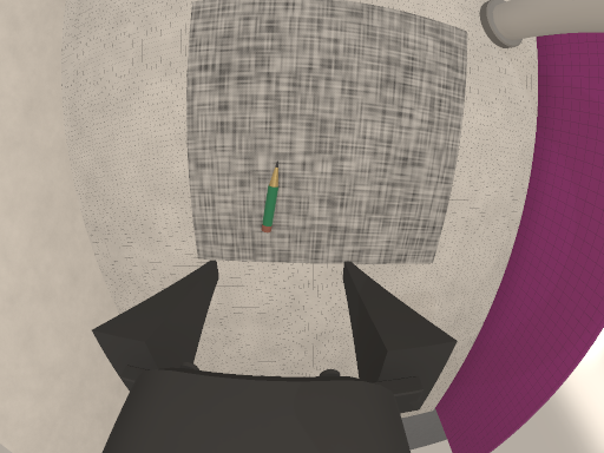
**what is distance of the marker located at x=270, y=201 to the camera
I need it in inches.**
Approximately 14.8 in.

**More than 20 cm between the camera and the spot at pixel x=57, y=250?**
Yes.

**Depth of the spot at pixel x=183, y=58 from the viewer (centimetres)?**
Depth: 30.2 cm.

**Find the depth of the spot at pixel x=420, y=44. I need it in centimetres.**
About 30.1 cm.

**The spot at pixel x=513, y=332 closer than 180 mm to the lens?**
No.

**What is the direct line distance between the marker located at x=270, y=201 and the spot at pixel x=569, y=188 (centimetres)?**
51.9 cm

